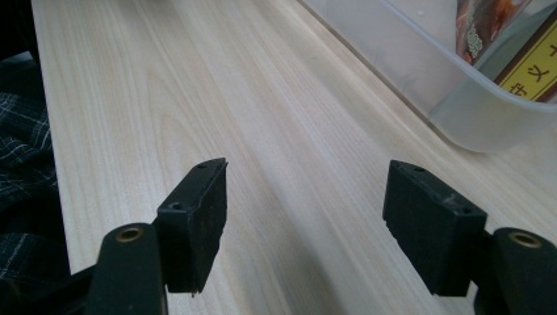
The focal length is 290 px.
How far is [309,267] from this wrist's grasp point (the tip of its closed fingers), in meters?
0.05

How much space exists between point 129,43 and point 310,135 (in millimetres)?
157

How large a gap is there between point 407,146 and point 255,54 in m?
0.12

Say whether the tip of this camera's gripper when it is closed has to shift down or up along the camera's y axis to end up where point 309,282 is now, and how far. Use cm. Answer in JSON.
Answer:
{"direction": "down", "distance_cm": 5.0}

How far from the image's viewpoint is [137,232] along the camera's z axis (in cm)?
6.6

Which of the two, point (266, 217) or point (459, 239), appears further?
point (266, 217)

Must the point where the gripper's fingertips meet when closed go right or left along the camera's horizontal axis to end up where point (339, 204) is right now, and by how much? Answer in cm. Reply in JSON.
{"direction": "right", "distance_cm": 2.2}

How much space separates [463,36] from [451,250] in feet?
0.46

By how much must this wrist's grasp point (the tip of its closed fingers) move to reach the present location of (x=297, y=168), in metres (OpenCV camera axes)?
(0.002, 0.000, 0.043)

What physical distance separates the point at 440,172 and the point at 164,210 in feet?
0.46

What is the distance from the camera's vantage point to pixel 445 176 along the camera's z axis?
148 millimetres

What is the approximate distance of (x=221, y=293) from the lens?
12.9 centimetres

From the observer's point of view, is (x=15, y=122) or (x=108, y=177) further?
(x=15, y=122)

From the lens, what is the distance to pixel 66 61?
0.685 ft

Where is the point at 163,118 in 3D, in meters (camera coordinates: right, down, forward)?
(-0.072, -0.024, 0.178)

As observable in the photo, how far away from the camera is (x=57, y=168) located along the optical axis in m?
0.17

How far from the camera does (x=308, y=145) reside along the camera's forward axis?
16.2 cm

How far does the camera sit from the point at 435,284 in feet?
0.24

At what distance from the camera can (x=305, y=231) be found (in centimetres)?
13.9

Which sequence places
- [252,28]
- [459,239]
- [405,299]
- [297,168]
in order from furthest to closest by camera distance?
1. [252,28]
2. [297,168]
3. [405,299]
4. [459,239]

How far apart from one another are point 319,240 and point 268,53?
0.13 meters

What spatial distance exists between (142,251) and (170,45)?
0.617 ft

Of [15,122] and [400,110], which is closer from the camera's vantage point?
[400,110]

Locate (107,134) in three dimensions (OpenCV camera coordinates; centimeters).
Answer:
(-10.6, -1.4, 17.5)

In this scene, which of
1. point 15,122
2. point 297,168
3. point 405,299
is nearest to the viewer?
point 405,299

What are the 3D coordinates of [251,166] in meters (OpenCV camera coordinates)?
(-0.015, 0.005, 0.158)

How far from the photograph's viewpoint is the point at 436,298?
122 millimetres
